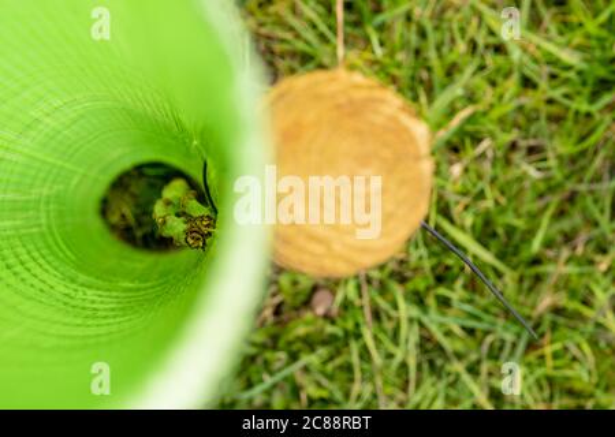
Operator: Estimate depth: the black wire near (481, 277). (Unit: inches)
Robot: 20.1
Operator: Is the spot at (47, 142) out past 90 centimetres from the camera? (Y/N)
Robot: N
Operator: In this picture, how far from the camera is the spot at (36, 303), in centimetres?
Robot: 46.0
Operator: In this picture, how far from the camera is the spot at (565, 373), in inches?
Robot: 24.5
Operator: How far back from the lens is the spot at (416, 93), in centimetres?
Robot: 61.7
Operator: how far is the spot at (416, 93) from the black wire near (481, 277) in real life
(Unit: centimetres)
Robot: 14.2
